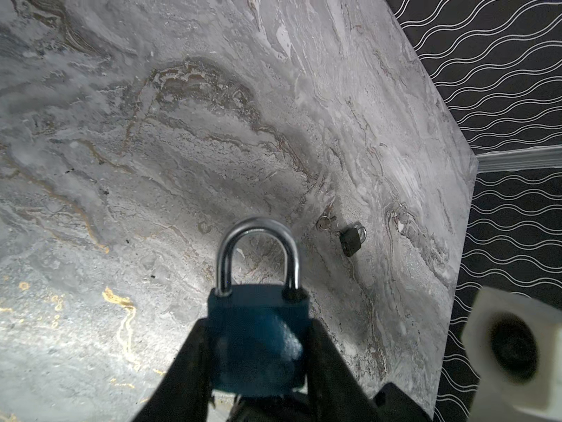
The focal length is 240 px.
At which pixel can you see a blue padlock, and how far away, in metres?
[257,339], 0.084 metres

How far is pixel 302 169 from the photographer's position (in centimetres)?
31.1

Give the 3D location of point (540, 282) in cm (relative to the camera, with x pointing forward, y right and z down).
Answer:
(56.1, 54.2, 13.8)

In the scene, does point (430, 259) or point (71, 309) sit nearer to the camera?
point (71, 309)

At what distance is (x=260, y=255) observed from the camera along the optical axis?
277 mm

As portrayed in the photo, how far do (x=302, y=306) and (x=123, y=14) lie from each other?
25.3cm

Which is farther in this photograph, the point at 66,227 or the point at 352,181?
the point at 352,181

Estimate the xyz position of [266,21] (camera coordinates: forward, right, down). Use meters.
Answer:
(0.267, -0.018, -0.209)

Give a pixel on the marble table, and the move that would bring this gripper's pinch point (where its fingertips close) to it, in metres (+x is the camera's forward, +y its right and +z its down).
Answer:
[111,164], offset (0.087, -0.132, -0.082)

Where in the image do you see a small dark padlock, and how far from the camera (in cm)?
(352,239), 36.1 cm

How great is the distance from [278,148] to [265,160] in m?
0.025

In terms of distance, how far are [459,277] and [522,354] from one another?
689 mm

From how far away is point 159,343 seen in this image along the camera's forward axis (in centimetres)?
21.5

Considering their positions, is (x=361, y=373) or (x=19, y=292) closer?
(x=19, y=292)

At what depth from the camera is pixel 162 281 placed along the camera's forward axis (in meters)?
0.213

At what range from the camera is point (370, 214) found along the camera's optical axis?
0.403m

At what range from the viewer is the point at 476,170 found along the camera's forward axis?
68.6 cm

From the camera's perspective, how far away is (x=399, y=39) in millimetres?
441

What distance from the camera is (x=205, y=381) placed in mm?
81

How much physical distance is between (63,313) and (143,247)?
0.069m
